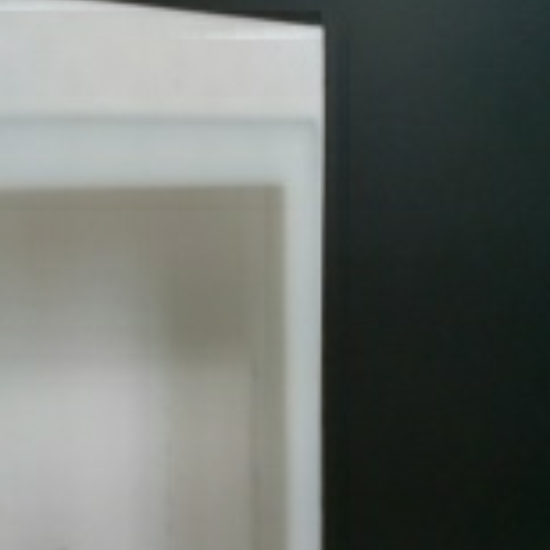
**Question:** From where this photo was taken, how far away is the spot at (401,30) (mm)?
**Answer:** 198 millimetres.

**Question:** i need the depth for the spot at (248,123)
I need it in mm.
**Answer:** 160 millimetres.

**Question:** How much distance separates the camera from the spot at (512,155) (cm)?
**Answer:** 21.1 centimetres.

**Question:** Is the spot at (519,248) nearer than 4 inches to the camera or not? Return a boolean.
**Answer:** False

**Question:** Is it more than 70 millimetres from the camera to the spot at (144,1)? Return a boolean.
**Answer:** True

